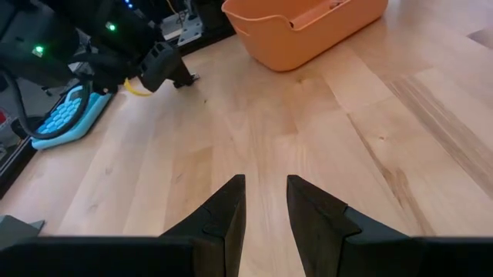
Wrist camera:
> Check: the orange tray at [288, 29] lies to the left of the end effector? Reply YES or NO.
NO.
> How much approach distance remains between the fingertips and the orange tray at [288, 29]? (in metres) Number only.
0.198
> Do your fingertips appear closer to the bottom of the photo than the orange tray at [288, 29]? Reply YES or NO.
YES.
